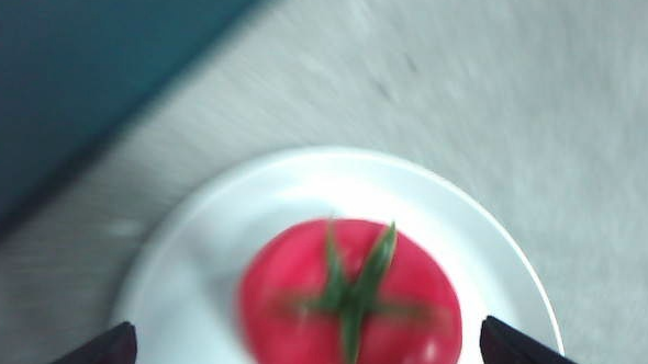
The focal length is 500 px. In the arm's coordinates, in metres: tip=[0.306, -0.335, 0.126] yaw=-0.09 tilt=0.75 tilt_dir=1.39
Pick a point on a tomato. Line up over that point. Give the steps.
Tomato: at (353, 318)
Spot straight below the gripper: (303, 353)
Gap right in the picture ≈ 0.016 m
Gap up in the picture ≈ 0.010 m
Picture right, in the arm's axes = (cos(yaw), sin(yaw)) = (cos(-0.09), sin(-0.09)) = (0.996, -0.090)
Picture up, in the arm's axes = (-sin(yaw), cos(yaw)) = (0.090, 0.996)
Move = gap right × picture right + gap up × picture up = 0.016 × (0.996, -0.090) + 0.010 × (0.090, 0.996) = (0.017, 0.009) m
New position = tip + move = (0.306, -0.335) + (0.017, 0.009) = (0.323, -0.326) m
Distance to move = √(0.017² + 0.009²) = 0.019 m
Lined up before the move (within 0.02 m)? 0.019 < 0.02, so yes
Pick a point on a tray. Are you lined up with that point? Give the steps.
Tray: at (73, 71)
Spot straight below the gripper: (303, 353)
Gap right in the picture ≈ -0.109 m
Gap up in the picture ≈ 0.136 m
Picture right, in the arm's axes = (cos(yaw), sin(yaw)) = (cos(-0.09), sin(-0.09)) = (0.996, -0.090)
Picture up, in the arm's axes = (-sin(yaw), cos(yaw)) = (0.090, 0.996)
Move = gap right × picture right + gap up × picture up = -0.109 × (0.996, -0.090) + 0.136 × (0.090, 0.996) = (-0.096, 0.145) m
New position = tip + move = (0.306, -0.335) + (-0.096, 0.145) = (0.210, -0.190) m
Distance to move = √((-0.096)² + 0.145²) = 0.174 m
Lined up (within 0.02 m)? 0.174 ≥ 0.02, so no
